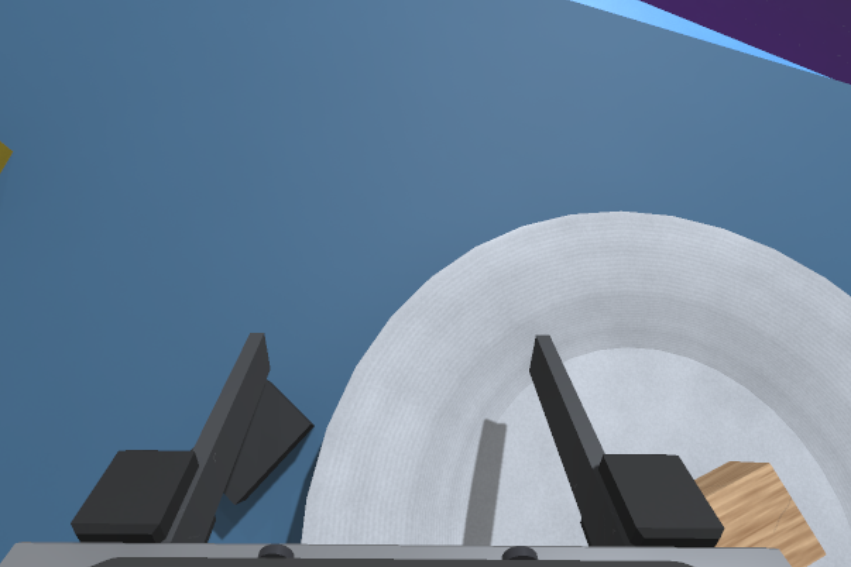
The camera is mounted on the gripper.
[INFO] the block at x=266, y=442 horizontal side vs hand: left
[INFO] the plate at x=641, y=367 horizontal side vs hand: right
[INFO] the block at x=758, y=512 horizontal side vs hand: right
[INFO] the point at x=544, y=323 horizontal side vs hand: right
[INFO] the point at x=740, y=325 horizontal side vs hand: right
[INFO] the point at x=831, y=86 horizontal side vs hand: right
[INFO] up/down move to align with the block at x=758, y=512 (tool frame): 3.4 cm down
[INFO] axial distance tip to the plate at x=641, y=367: 1.5 cm
